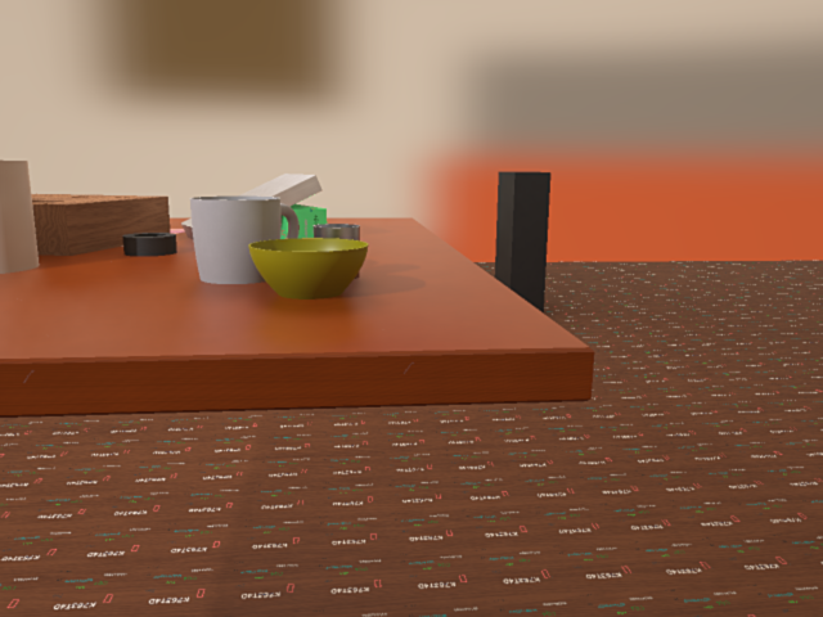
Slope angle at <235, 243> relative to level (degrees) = 86
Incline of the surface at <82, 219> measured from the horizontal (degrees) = 90
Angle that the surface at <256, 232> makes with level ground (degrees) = 88
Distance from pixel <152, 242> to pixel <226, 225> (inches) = 8
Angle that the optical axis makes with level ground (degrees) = 12
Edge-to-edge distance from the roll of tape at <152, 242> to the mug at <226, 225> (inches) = 5
